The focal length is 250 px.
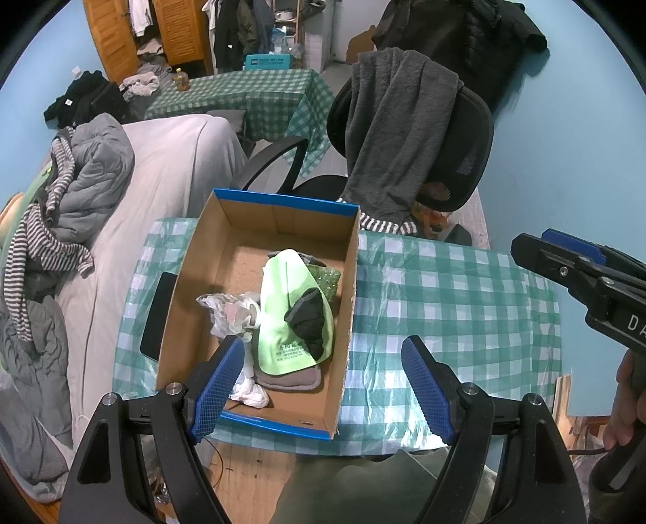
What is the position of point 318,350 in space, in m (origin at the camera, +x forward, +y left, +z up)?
(0.325, 0.004, -0.107)

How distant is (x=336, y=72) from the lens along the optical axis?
1.958m

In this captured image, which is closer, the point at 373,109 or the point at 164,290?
the point at 164,290

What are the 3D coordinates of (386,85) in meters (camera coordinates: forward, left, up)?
(0.479, -0.164, 0.470)

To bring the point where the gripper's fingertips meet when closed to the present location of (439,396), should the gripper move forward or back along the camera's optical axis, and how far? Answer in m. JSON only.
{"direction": "back", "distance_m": 0.052}

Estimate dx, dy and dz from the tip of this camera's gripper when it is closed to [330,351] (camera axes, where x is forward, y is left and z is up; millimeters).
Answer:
(222, -13, -83)

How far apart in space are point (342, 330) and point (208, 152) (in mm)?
982

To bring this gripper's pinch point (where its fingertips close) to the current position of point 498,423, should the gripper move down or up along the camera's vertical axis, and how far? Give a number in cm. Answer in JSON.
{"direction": "down", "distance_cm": 2.1}

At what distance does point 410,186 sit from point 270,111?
112.1 cm

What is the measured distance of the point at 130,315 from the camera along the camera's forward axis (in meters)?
0.360

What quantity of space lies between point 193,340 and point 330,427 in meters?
0.240

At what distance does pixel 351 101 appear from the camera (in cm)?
55.2

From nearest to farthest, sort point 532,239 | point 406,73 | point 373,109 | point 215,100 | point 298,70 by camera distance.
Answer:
1. point 532,239
2. point 406,73
3. point 373,109
4. point 215,100
5. point 298,70

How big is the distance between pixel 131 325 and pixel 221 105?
144.2cm

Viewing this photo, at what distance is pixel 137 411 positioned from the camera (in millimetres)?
64

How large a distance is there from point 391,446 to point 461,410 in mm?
350

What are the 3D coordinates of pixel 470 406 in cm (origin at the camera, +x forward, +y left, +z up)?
(6.8, -5.4, -4.9)

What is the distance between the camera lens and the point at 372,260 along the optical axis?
436 mm

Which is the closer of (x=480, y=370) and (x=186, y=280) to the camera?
(x=186, y=280)

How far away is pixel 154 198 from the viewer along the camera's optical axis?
2.475 feet

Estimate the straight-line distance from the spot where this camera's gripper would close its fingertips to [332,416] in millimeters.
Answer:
196

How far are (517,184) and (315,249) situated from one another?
774 millimetres

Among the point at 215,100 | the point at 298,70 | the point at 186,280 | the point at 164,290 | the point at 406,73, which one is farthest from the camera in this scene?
the point at 298,70

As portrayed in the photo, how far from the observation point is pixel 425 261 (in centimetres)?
44.2

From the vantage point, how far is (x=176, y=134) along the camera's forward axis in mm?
891

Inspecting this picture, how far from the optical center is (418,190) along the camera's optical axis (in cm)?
63.7

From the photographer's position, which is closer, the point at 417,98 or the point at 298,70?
the point at 417,98
